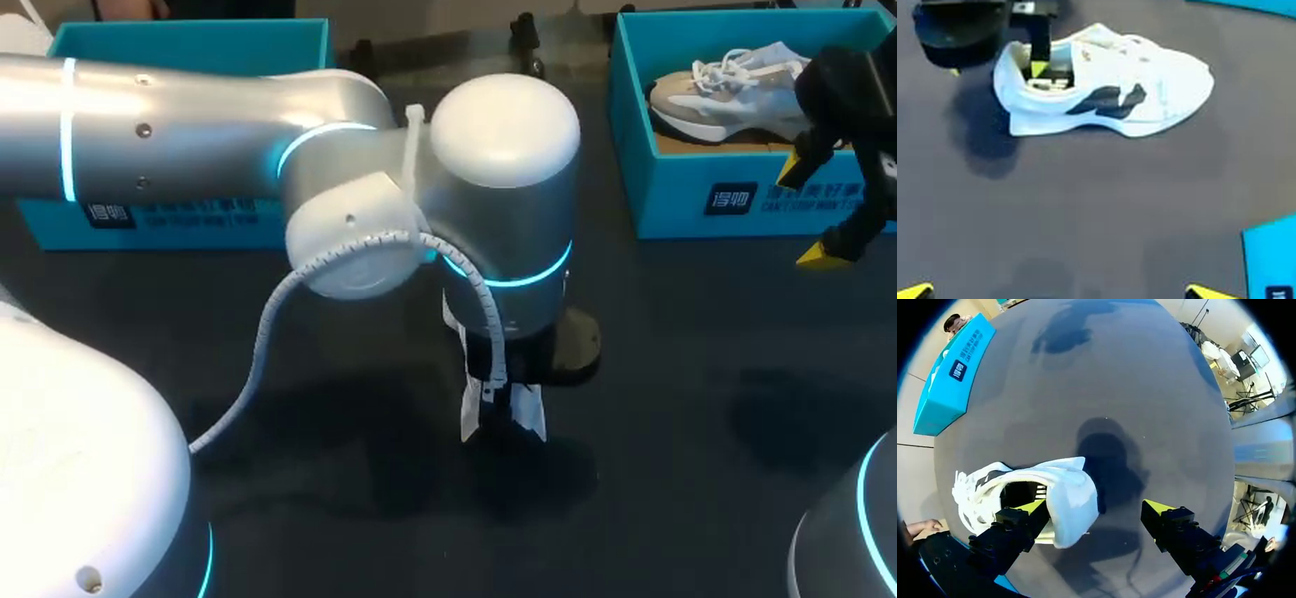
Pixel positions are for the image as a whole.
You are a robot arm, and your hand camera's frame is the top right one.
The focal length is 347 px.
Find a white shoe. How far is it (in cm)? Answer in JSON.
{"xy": [1104, 82], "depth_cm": 37.0}
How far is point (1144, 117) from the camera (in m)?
0.424
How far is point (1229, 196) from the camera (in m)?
0.433
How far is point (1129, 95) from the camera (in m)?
0.398
